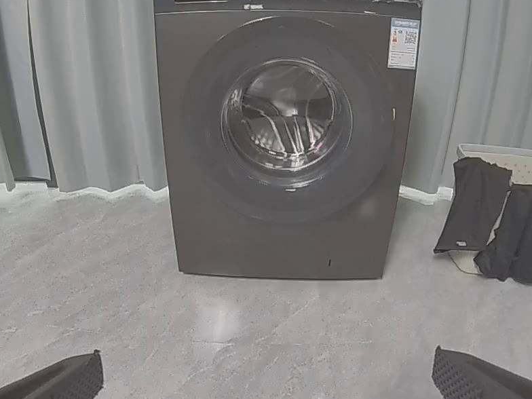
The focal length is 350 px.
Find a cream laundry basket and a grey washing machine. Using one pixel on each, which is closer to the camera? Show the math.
Cream laundry basket: at (529, 164), depth ≈ 104.2 cm
Grey washing machine: at (285, 55), depth ≈ 74.7 cm
Depths: 74.7 < 104.2
Closer to the camera: grey washing machine
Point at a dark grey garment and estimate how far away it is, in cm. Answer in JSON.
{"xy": [480, 182], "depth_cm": 86.6}
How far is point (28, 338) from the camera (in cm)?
75.2
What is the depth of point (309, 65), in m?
0.751
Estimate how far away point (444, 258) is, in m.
1.078
